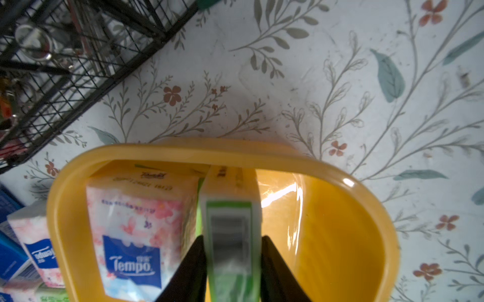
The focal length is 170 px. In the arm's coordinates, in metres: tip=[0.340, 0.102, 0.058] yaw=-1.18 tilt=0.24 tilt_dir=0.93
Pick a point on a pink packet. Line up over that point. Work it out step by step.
Pink packet: pixel (136, 222)
Spot straight below the gripper: (235, 244)
Gap right in the picture ~ -0.048 m
Gap up in the picture ~ 0.017 m
Picture right, in the arm's axes = (cos(yaw), sin(yaw)) = (cos(-1.18), sin(-1.18)) = (0.381, -0.925)
Picture up, in the arm's axes = (-sin(yaw), cos(yaw)) = (0.925, 0.381)
Move = gap right * picture right + gap up * picture up = -0.048 * (0.381, -0.925) + 0.017 * (0.925, 0.381) = (-0.003, 0.051) m
Goal = tip + move = (0.340, 0.102) + (-0.003, 0.051) = (0.337, 0.153) m
Distance to move = sqrt((-0.003)**2 + 0.051**2) = 0.051 m
Already lined up (within 0.02 m)? 0.051 >= 0.02, so no
